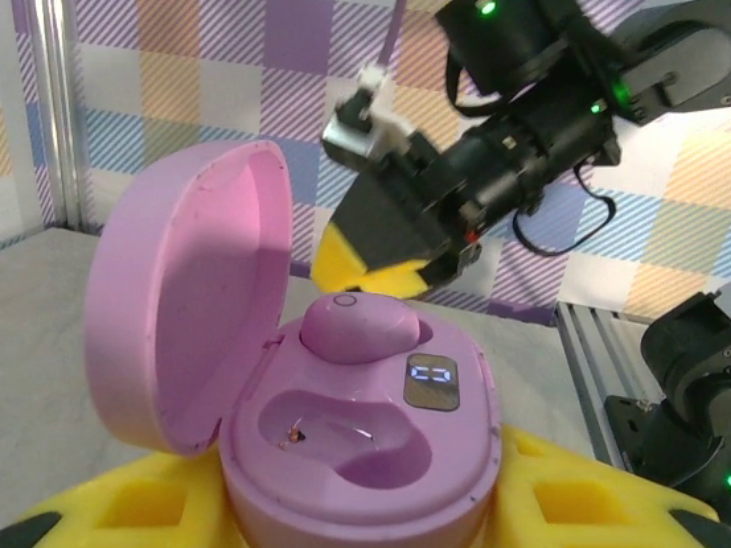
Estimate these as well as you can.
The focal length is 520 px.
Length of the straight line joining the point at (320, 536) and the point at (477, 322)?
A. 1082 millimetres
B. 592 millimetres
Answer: B
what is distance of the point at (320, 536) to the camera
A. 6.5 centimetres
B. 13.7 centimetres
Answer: A
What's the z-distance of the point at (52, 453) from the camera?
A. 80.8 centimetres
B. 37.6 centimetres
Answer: B
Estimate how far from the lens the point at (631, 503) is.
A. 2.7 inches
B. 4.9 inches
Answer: A
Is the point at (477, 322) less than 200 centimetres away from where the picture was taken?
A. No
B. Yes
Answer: B
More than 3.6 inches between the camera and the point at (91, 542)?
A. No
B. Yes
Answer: A
